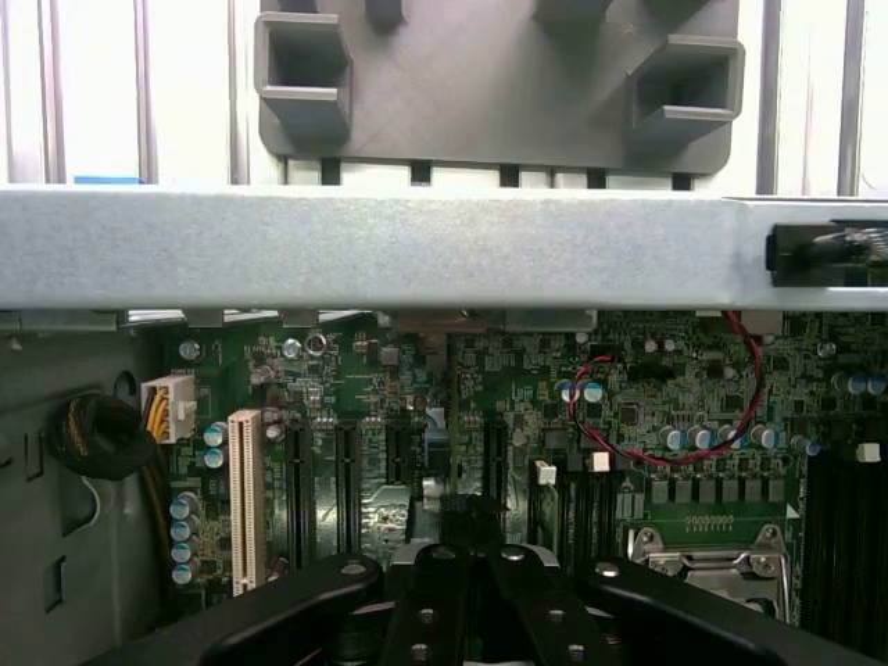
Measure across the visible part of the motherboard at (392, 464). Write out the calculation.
True span ≈ 27.4 cm
Edge pixels: (167, 462), (808, 468)
Span in the image = √((808 - 167)² + (468 - 462)²) = 641 px
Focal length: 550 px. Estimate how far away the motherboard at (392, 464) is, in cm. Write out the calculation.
Depth = focal length · true span / span in the image = 550 · 27.4 / 641 = 23.5 cm
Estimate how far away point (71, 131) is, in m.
0.230
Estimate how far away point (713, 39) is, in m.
0.200
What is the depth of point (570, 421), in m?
0.231
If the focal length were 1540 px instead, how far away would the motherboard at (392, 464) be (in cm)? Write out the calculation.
Depth = focal length · true span / span in the image = 1540 · 27.4 / 641 = 65.8 cm
